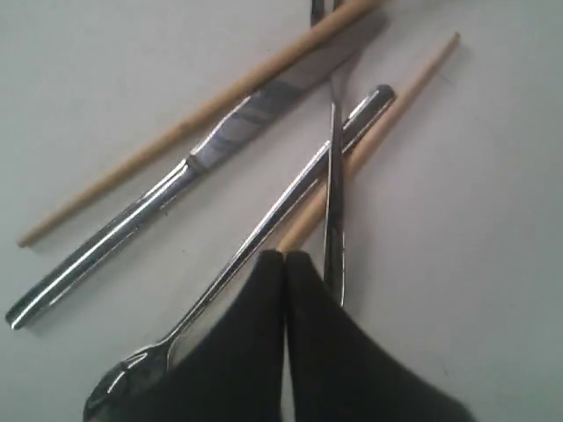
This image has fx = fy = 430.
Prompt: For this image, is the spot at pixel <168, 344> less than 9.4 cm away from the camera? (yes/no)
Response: no

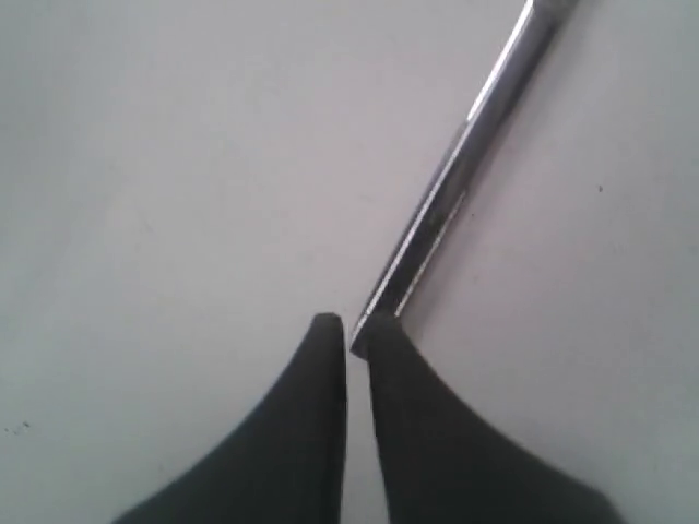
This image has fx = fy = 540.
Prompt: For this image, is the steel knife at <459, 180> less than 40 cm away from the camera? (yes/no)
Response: yes

